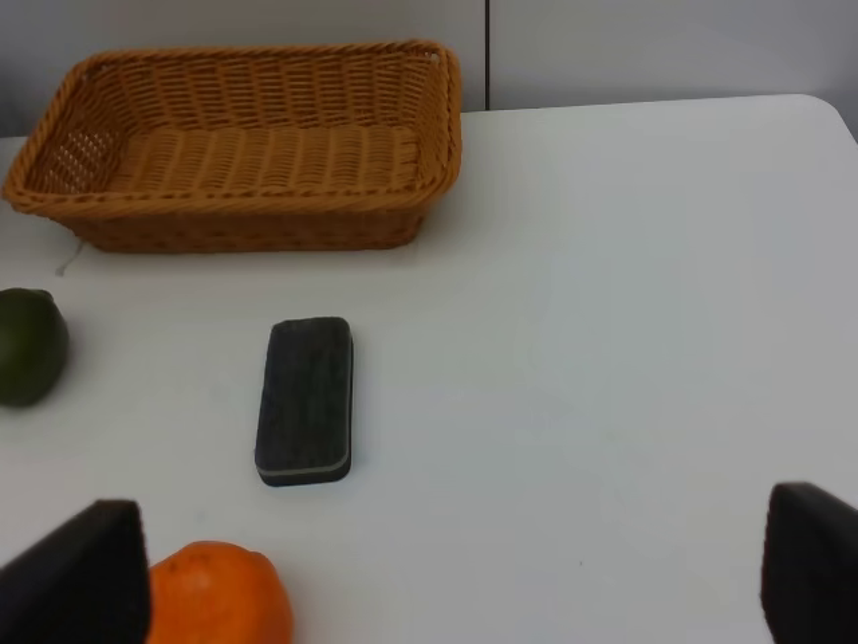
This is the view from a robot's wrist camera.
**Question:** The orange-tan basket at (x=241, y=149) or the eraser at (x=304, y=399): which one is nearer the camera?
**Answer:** The eraser

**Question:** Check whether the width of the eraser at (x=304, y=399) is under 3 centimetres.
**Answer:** Nope

